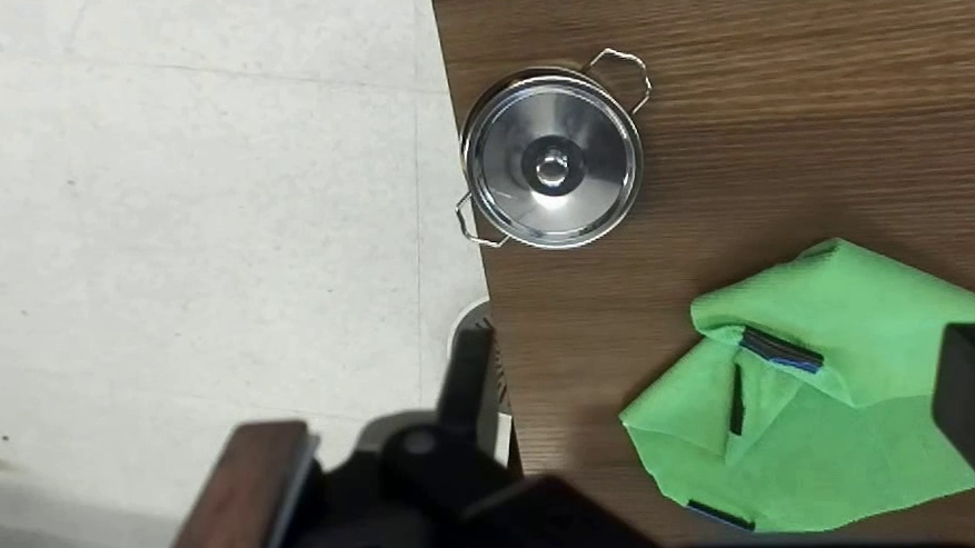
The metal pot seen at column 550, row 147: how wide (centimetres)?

Roughly 10.7 centimetres

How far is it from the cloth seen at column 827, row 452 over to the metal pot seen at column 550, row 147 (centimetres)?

Roughly 27.7 centimetres

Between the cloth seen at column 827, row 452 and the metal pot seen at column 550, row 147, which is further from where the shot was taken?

The cloth

